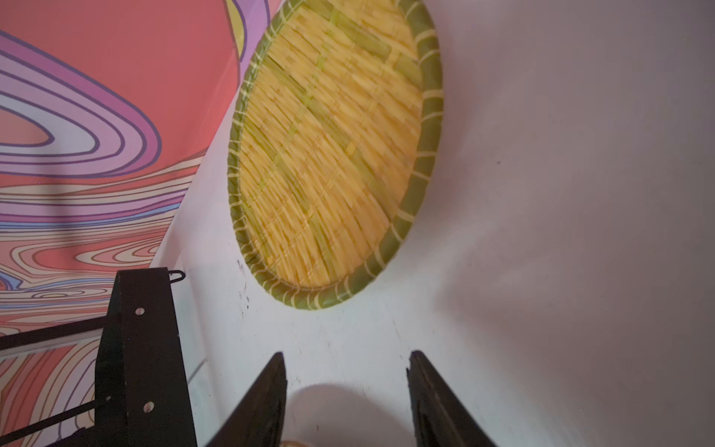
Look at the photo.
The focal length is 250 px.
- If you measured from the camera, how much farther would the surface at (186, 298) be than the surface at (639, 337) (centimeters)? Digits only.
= 26.4
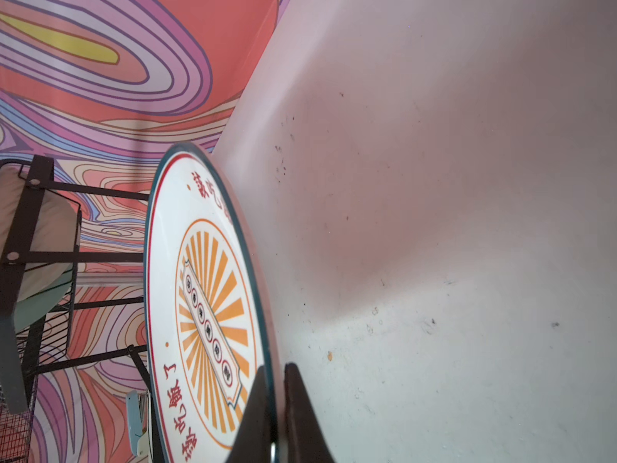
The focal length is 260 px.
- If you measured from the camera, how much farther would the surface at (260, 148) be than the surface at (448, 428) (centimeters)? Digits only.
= 18.3
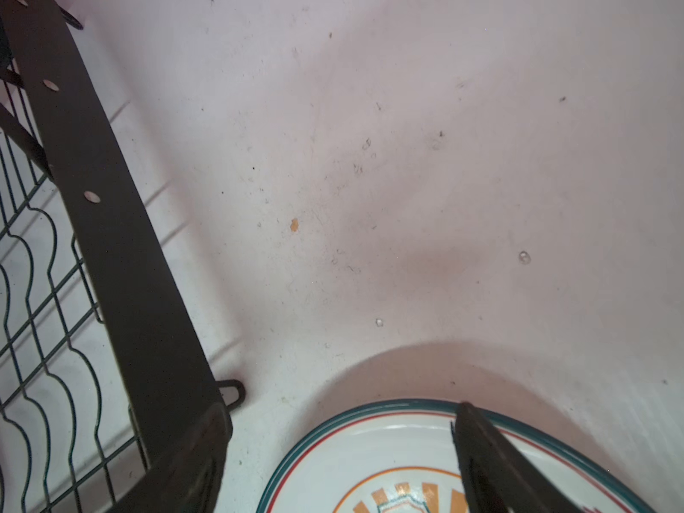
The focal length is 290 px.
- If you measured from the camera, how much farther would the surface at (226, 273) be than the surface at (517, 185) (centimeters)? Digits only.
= 4.5
